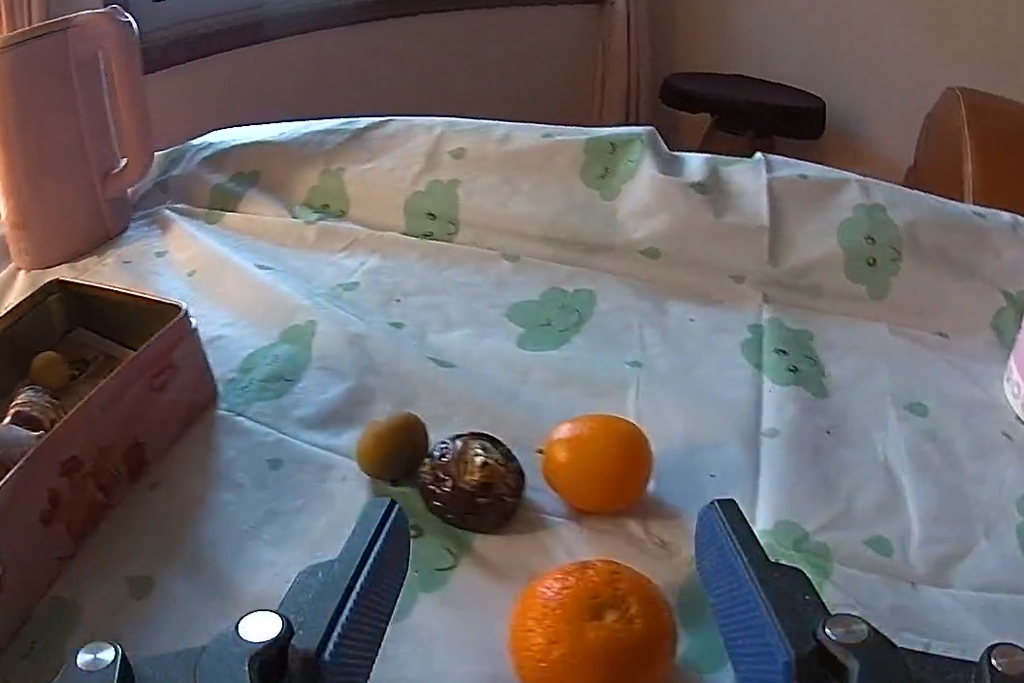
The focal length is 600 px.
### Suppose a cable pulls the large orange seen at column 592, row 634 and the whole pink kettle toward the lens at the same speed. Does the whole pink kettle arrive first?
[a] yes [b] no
b

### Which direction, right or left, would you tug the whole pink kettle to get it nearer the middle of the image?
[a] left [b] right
b

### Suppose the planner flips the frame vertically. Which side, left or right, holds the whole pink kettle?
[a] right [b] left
b

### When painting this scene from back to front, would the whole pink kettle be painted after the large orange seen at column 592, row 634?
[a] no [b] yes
a

